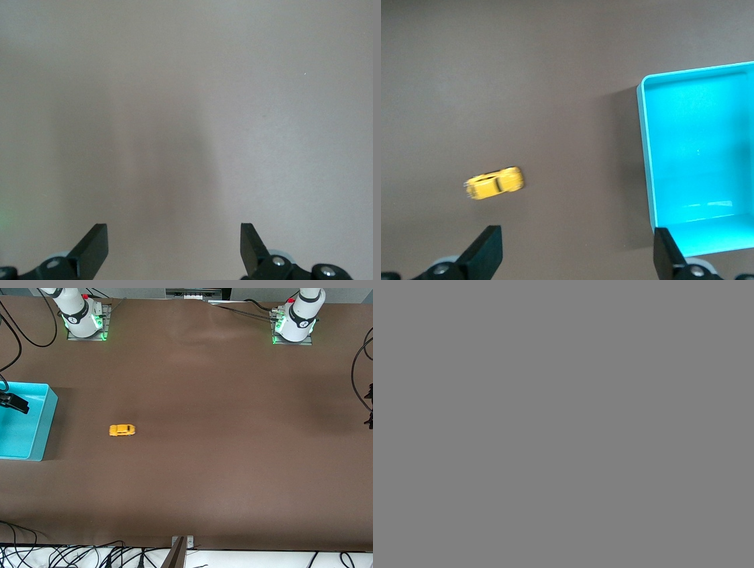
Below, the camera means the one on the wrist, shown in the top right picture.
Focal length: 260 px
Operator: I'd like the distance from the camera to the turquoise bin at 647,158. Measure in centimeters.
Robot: Approximately 45.2 cm.
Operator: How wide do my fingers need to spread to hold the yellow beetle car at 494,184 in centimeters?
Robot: Around 4.4 cm across.
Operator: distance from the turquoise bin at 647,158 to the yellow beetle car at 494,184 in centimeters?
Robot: I get 29.8 cm.
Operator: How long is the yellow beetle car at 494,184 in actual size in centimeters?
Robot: 12.0 cm end to end.
